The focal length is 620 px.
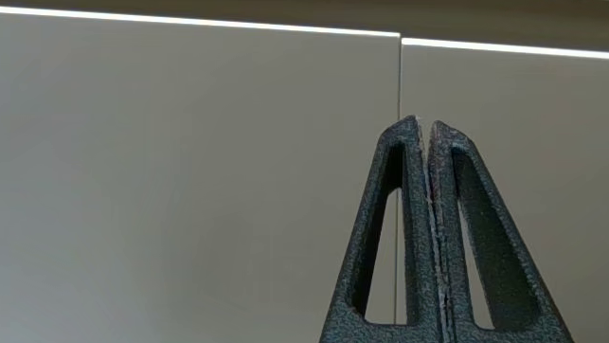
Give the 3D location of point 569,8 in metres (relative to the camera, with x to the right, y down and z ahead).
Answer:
(0.122, -0.075, 0.270)

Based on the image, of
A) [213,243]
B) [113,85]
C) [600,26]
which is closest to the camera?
[600,26]

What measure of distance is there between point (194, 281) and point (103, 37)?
207 mm

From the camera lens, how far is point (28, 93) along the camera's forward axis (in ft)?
1.231

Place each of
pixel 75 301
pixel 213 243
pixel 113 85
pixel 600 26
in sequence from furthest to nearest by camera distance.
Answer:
pixel 75 301
pixel 213 243
pixel 113 85
pixel 600 26

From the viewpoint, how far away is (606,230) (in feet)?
1.102

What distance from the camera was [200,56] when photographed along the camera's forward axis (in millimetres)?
327

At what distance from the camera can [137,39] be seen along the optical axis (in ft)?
1.081

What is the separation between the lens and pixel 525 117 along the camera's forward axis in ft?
0.981

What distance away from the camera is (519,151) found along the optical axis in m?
0.314

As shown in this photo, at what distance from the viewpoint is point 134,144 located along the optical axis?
0.383 metres

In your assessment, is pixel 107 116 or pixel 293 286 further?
pixel 293 286

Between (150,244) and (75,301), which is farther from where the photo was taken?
(75,301)

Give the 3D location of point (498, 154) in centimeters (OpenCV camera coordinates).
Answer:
(10.3, -0.9, 31.8)

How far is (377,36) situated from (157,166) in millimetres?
170

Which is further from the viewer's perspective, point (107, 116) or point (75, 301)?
point (75, 301)

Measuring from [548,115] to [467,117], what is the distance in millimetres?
40

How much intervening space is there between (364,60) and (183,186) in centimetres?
15.6

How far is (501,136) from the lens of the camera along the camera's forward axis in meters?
0.310

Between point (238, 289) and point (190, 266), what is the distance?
3.9 cm

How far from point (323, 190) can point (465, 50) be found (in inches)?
5.08

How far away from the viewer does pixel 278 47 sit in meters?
0.312

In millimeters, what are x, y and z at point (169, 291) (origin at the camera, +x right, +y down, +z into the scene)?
(-103, 92, 490)
